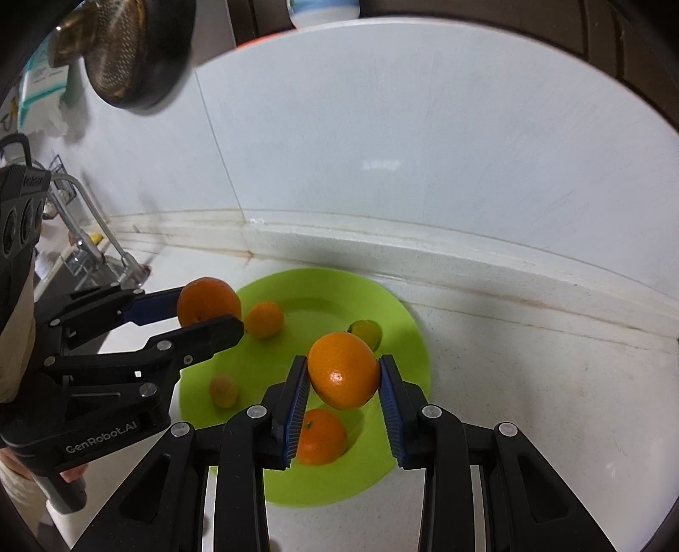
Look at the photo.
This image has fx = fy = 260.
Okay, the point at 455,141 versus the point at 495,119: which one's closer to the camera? The point at 495,119
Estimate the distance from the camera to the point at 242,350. 0.230 m
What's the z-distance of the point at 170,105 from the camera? 0.187 m
